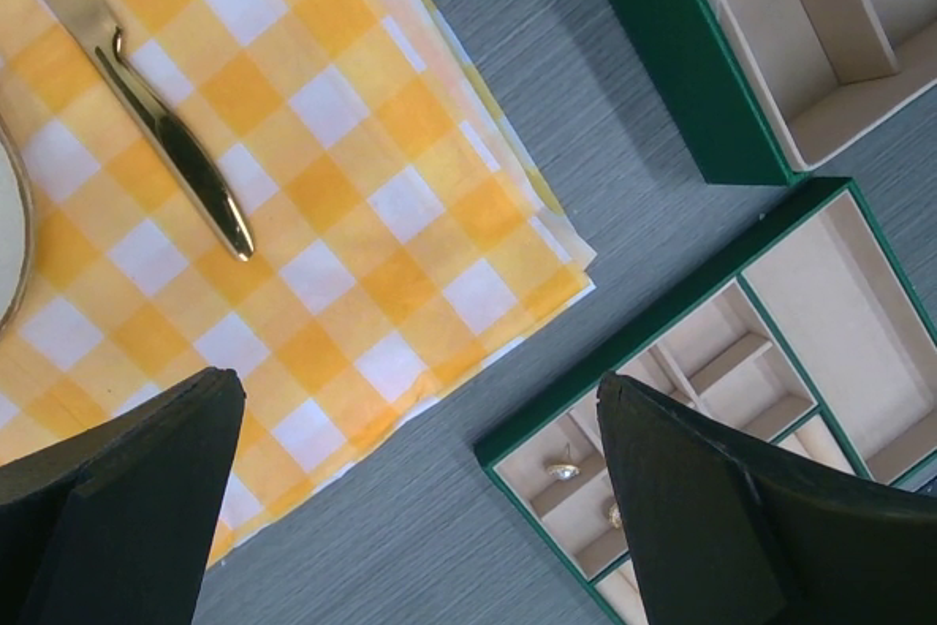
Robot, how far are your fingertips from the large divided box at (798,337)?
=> roughly 250 mm
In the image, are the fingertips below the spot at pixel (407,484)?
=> no
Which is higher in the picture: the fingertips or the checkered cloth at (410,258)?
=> the checkered cloth at (410,258)
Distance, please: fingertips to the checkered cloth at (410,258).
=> roughly 132 mm
